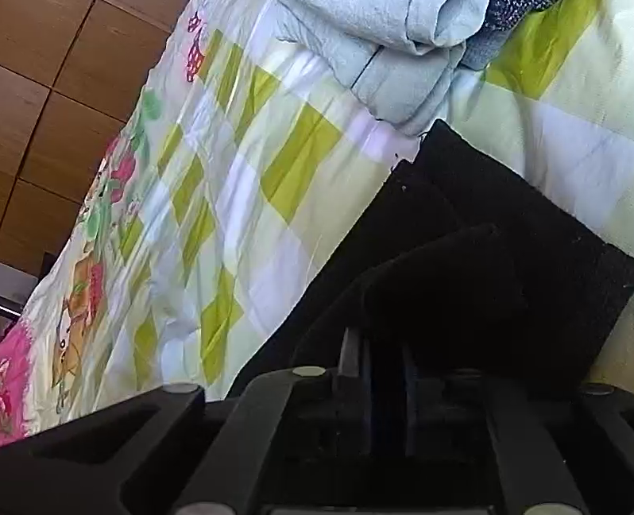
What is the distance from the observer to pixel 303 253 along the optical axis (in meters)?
0.30

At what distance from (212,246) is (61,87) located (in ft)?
6.90

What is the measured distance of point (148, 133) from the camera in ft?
2.83

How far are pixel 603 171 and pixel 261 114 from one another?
0.29m

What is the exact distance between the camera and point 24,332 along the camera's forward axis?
4.451ft

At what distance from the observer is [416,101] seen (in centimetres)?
24.3

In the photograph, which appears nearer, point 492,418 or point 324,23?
point 492,418

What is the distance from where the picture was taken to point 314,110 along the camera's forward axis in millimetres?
344

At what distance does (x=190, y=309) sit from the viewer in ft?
1.41

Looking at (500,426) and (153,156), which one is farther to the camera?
(153,156)

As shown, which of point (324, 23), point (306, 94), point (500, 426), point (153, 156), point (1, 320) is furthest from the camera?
point (1, 320)

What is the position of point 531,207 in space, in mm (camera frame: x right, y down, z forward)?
(66, -15, 175)

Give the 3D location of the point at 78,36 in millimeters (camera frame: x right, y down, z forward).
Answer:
(-960, -843, 2093)

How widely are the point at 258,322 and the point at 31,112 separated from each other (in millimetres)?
2270

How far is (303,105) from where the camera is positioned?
0.36 m

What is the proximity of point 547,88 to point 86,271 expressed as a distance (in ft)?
3.02

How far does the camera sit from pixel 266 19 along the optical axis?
18.70 inches

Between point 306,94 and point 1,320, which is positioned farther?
point 1,320

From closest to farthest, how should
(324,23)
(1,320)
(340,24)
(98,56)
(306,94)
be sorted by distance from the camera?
(340,24), (324,23), (306,94), (1,320), (98,56)

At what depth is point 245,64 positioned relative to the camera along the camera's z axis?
1.599ft

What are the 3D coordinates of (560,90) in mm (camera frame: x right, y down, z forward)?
(85, -58, 188)

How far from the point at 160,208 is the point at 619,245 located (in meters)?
0.53

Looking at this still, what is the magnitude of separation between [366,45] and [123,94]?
2.25m
